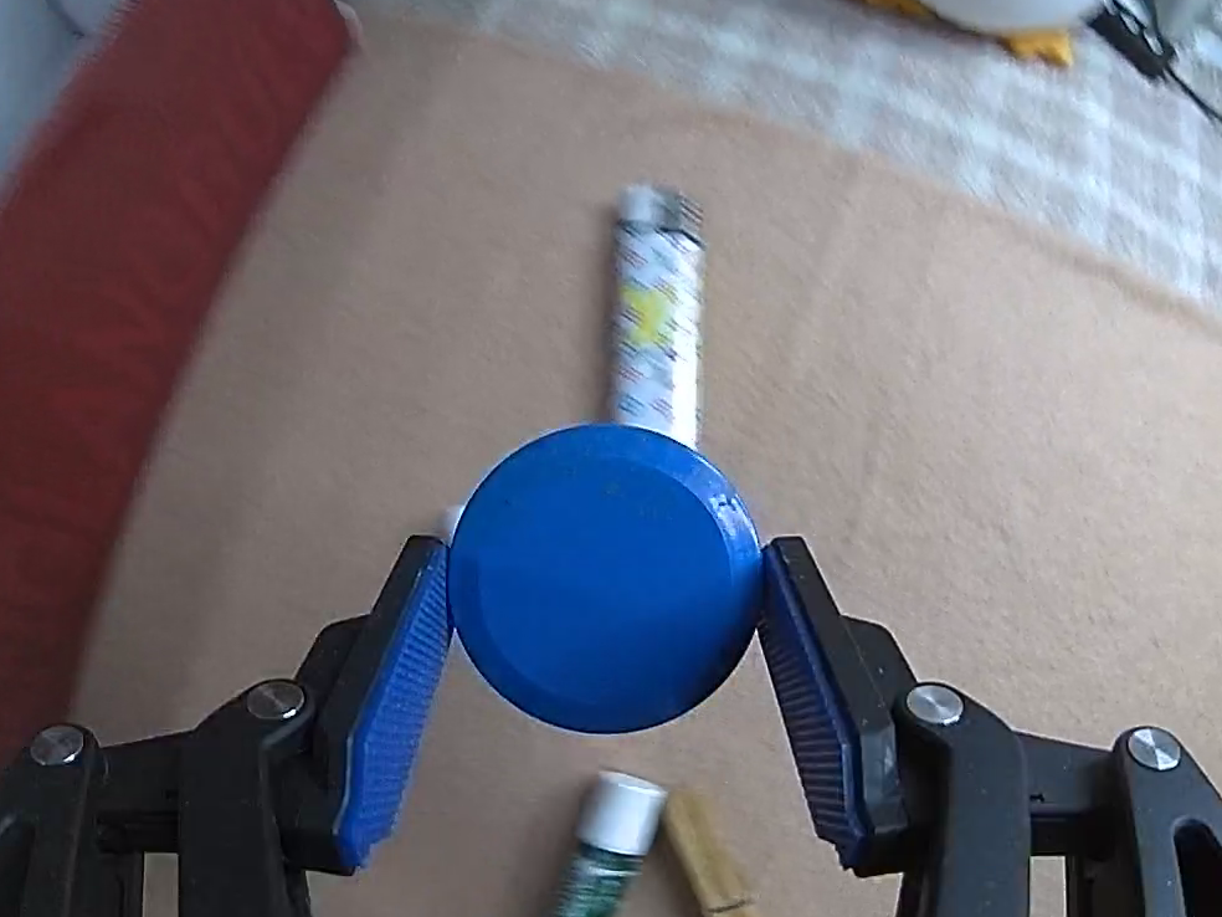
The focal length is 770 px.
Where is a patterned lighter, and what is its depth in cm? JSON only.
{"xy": [658, 314], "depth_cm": 21.8}
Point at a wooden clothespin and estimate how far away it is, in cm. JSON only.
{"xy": [718, 887], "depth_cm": 15.9}
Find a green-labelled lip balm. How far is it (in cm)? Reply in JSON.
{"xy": [594, 894], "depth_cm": 15.9}
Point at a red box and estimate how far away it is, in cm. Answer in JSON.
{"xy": [78, 339], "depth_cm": 17.6}
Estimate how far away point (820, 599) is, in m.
0.096
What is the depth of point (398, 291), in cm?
23.7
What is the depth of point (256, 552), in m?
0.209
